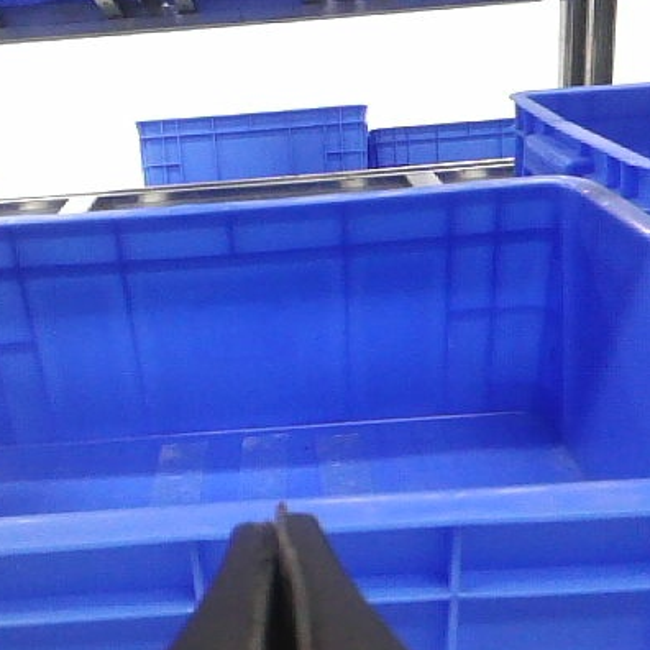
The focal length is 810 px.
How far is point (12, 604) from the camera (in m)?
0.221
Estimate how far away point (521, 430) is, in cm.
53.3
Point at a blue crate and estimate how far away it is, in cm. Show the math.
Pixel: (296, 140)
Edges: (142, 154), (366, 137)
Span in pixels = sqrt((366 - 142)^2 + (154 - 137)^2) = 225 px
Physical span: about 42.1 cm
Depth = focal length * physical span / span in pixels = 810 * 42.1 / 225 = 151.6 cm
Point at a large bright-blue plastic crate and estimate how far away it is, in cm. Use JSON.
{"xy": [15, 425], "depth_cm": 55.0}
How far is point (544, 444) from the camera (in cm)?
51.8
